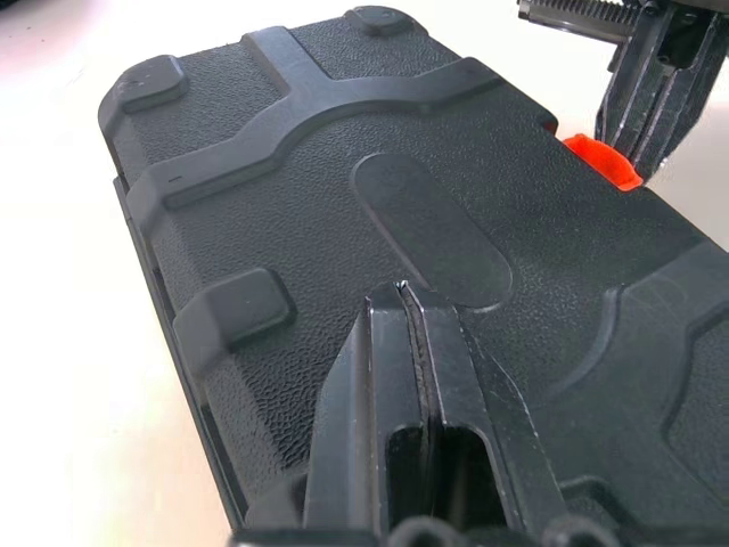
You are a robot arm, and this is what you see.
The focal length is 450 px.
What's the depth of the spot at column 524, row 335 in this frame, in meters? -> Its depth is about 0.110 meters.
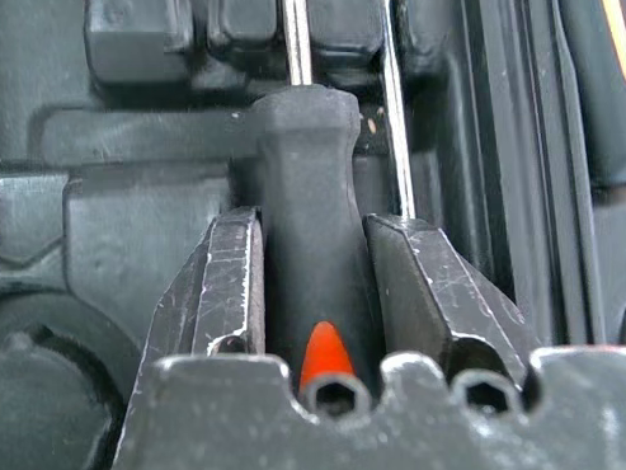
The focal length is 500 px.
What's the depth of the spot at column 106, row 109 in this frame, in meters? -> Its depth is about 0.113 meters.
